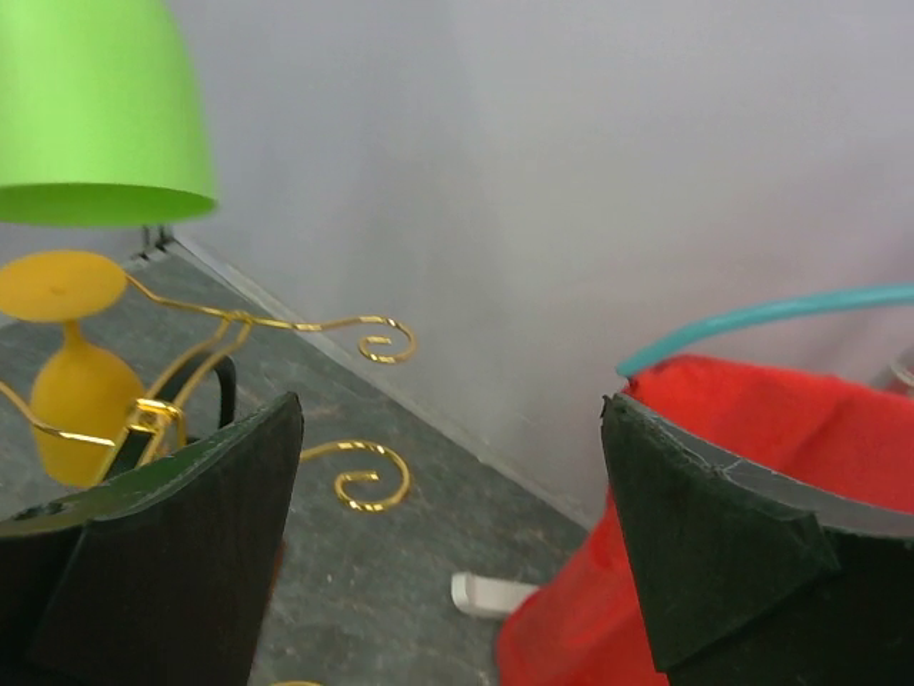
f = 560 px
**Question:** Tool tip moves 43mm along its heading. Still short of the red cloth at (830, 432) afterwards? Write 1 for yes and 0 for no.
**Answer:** 1

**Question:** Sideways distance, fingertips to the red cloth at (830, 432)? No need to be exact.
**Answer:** right by 200mm

